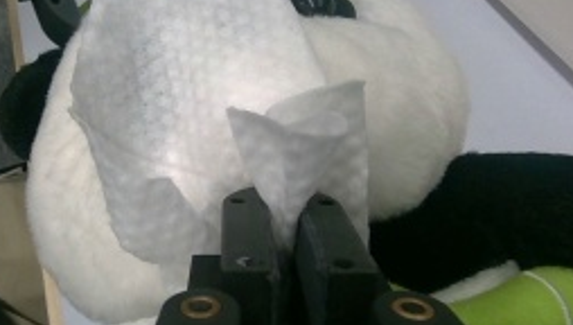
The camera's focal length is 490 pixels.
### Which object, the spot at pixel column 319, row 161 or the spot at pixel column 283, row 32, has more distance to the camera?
the spot at pixel column 283, row 32

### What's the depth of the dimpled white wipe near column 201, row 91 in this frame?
114 millimeters

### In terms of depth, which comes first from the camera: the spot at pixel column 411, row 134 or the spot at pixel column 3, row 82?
the spot at pixel column 411, row 134

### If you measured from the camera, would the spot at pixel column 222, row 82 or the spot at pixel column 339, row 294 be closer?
the spot at pixel column 339, row 294

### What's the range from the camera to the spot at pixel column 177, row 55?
118 millimeters

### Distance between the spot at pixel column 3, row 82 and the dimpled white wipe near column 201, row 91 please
1277 millimeters

